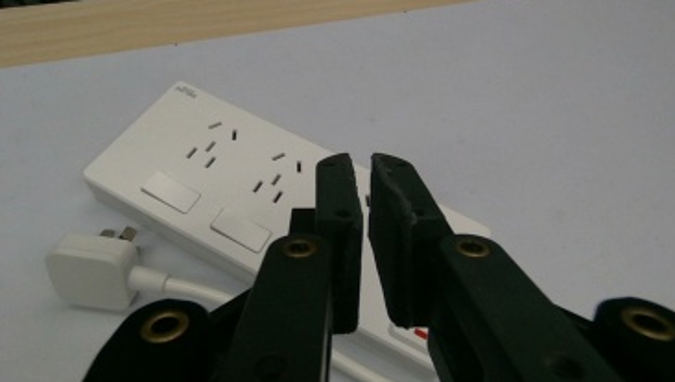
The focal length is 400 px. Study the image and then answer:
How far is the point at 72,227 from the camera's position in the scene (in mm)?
221

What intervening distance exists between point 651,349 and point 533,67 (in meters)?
0.33

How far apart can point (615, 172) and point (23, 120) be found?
405 mm

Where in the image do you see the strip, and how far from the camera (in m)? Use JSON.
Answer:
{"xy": [220, 179], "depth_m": 0.219}

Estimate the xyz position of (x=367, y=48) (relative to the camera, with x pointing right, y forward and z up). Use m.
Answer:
(0.025, 0.325, 0.116)

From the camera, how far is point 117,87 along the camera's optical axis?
0.28 meters

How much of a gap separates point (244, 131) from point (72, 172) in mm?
106

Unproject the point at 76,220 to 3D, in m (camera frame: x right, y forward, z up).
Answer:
(-0.147, 0.223, -0.017)

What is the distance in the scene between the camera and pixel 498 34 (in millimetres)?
356

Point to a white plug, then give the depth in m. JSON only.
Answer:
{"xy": [91, 266], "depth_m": 0.180}

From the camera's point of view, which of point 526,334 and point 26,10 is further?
point 26,10

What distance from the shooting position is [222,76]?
0.29m

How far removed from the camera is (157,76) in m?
0.28

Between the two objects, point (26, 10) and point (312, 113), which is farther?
point (26, 10)

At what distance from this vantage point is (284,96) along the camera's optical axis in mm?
289

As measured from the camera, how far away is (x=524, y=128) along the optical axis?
300mm

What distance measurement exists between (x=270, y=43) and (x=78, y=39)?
167 mm

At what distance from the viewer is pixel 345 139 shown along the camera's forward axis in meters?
0.28

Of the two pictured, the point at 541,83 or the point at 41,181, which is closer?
the point at 41,181
